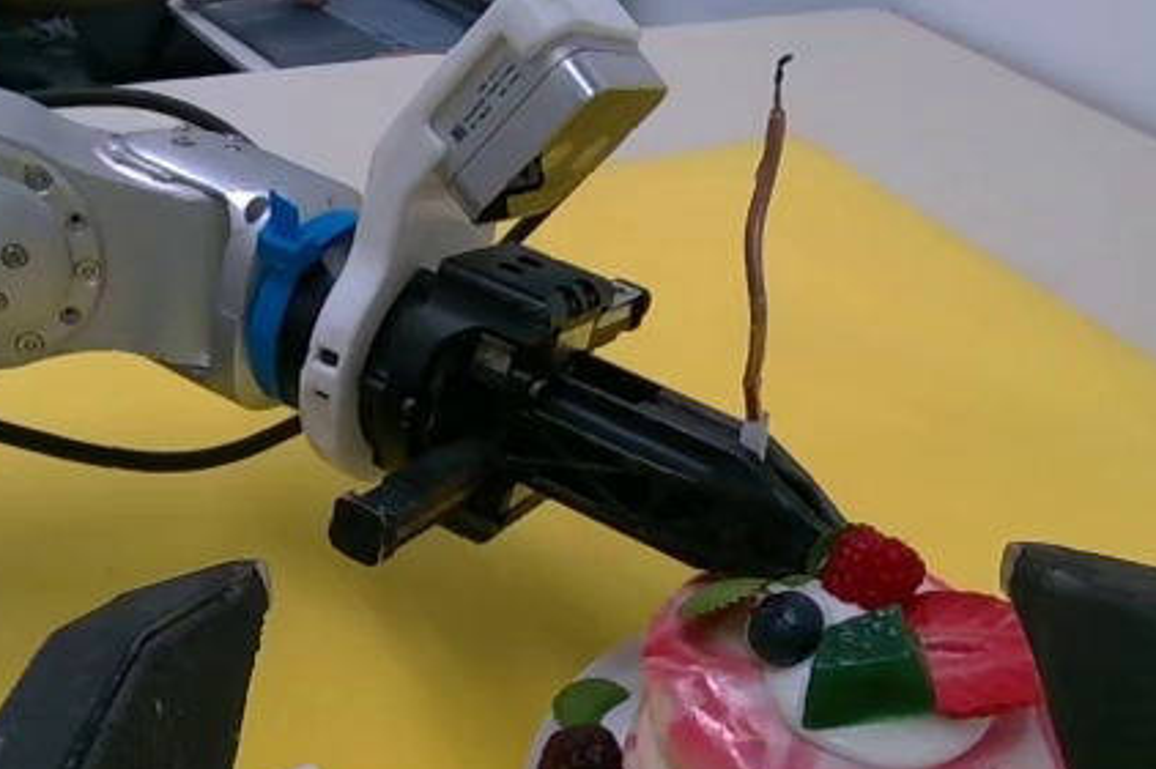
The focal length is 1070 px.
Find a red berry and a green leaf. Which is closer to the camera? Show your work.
Red berry: pixel (875, 573), depth ~ 21.4 cm
Green leaf: pixel (584, 699), depth ~ 27.0 cm
Comparison: 21.4 < 27.0
Closer: red berry
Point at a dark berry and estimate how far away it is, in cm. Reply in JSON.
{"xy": [584, 759], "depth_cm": 25.0}
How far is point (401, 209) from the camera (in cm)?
22.6
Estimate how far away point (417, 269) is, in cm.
23.8
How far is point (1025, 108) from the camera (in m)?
0.722
